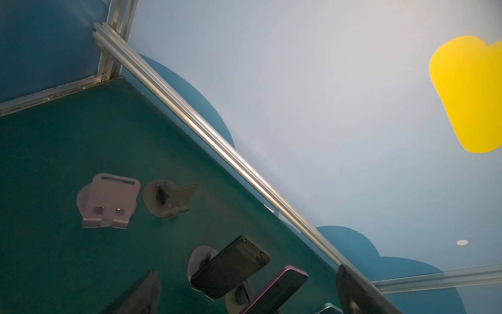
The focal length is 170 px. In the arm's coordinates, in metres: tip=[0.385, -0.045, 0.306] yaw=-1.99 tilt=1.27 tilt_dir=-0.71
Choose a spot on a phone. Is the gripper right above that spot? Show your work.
Phone: at (243, 257)
Going straight down, the gripper lands at: (112, 312)
Offset right in the image ~ 0.129 m
Offset up in the image ~ 0.063 m
Image right, in the arm's axes = (cos(yaw), sin(yaw)) = (cos(-1.99), sin(-1.99)) = (-0.407, -0.913)
Image up, in the arm's axes = (-sin(yaw), cos(yaw)) = (0.913, -0.407)
Move = offset right * image right + offset up * image up = 0.129 * (-0.407, -0.913) + 0.063 * (0.913, -0.407) = (0.005, -0.143) m
Goal = tip + move = (0.385, -0.045) + (0.005, -0.143) = (0.390, -0.188) m
Distance to move = sqrt(0.005**2 + (-0.143)**2) = 0.143 m
Lined up (within 0.02 m)? 0.143 >= 0.02, so no
